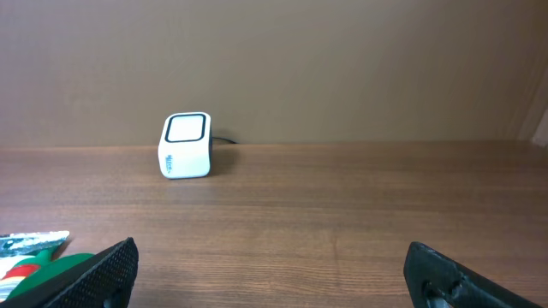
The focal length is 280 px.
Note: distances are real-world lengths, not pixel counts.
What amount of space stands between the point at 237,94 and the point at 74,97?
1.201 ft

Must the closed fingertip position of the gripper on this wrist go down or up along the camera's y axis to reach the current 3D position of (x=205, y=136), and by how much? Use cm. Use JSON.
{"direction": "up", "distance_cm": 6.5}

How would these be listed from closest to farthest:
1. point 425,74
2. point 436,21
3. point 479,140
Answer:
point 436,21, point 425,74, point 479,140

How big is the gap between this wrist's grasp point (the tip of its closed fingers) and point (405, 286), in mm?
265

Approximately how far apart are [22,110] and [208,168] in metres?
0.490

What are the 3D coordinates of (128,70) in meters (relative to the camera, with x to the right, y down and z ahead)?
(-0.301, -0.173, 0.579)

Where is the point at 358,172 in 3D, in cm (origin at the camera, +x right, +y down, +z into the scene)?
(15.9, 3.6, 50.9)

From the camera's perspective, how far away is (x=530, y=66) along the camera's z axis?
54.1cm

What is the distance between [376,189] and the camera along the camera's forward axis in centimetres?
45.8

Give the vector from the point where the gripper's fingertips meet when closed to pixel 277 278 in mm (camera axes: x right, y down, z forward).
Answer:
(7, 104, 212)

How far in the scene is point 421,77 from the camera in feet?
1.838

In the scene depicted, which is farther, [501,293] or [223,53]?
[223,53]

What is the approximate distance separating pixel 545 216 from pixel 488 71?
30.6cm

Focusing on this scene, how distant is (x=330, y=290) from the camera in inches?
11.42

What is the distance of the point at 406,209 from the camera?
409 mm

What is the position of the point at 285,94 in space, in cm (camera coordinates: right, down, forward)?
(3.0, -12.4, 58.9)

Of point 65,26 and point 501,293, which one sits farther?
point 65,26

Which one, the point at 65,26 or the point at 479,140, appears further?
the point at 479,140

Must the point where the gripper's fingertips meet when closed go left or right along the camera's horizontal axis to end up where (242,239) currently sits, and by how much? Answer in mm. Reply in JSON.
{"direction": "left", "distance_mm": 37}

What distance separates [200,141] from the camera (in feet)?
1.641

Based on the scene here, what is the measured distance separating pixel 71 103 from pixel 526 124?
3.283 feet

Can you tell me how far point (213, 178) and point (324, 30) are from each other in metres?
0.350

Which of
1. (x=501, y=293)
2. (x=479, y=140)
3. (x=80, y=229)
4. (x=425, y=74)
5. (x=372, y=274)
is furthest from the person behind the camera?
(x=479, y=140)

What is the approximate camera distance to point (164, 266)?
0.326 m

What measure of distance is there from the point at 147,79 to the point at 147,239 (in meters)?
0.361

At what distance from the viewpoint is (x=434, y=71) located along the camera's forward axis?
1.818 feet

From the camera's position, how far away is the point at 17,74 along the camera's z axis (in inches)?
23.30
